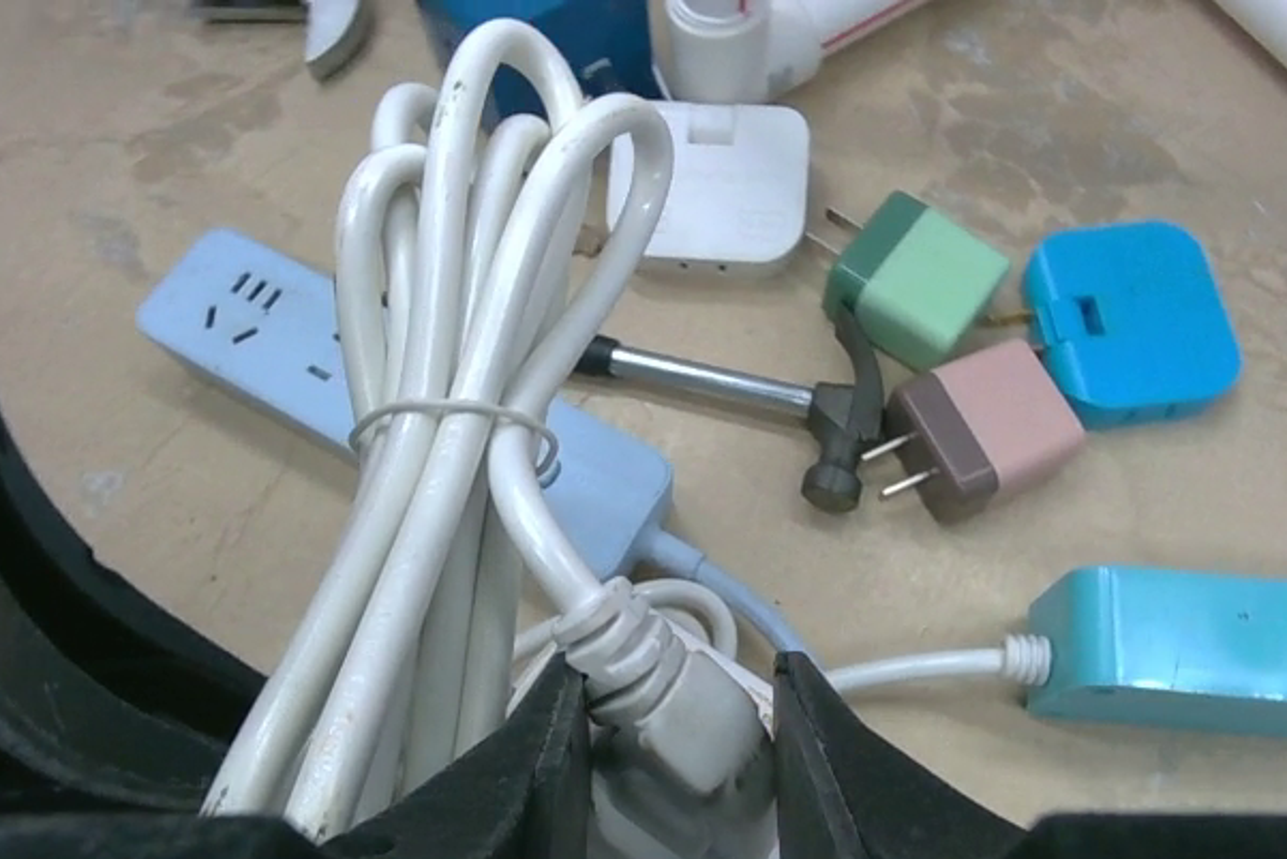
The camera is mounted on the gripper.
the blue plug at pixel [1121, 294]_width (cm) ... 5.8
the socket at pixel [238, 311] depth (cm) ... 28.3
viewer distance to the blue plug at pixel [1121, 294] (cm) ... 29.1
